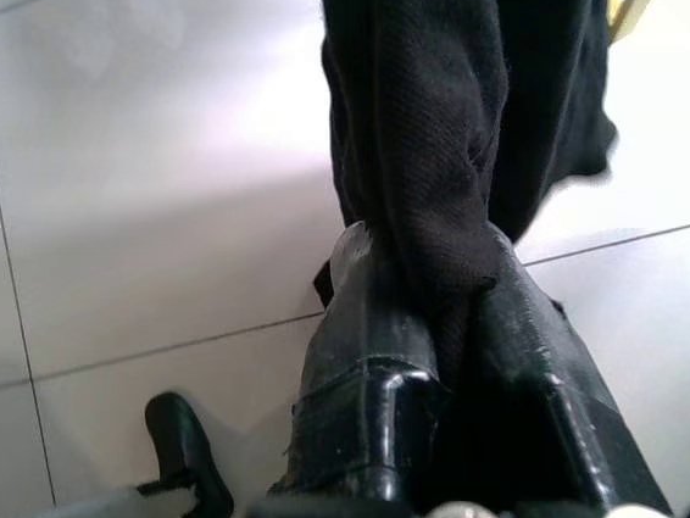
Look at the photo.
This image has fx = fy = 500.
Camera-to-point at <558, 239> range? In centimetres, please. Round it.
59
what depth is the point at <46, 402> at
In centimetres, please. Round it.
64
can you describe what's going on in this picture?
a gripper with dark jaws is holding a piece of black fabric above a light tiled floor. a dark shoe shows at the lower left, and there's a bit of something yellow at the top right corner.
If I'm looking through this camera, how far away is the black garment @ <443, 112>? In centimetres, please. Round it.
6
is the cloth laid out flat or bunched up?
it's bunched up and hanging in loose folds.
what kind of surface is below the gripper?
it's a pale, shiny tiled floor with thin dark lines between the tiles.
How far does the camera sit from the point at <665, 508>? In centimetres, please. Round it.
6
